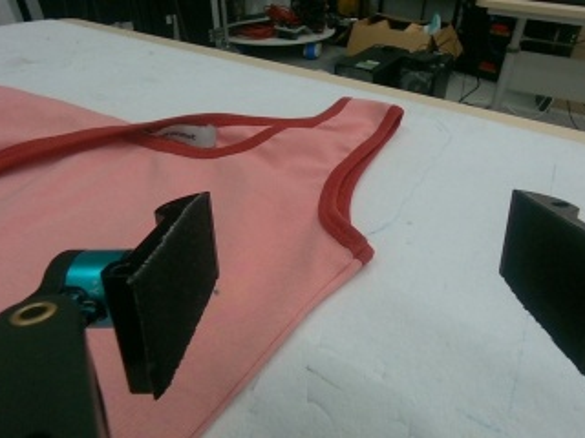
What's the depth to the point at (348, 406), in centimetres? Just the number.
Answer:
13.0
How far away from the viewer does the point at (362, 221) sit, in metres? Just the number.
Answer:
0.208
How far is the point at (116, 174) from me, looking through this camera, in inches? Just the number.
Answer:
9.7
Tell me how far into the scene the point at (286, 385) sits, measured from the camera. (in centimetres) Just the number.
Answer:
13.6
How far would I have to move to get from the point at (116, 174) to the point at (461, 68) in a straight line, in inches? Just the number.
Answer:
95.3
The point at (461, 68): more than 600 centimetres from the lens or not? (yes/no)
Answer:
no
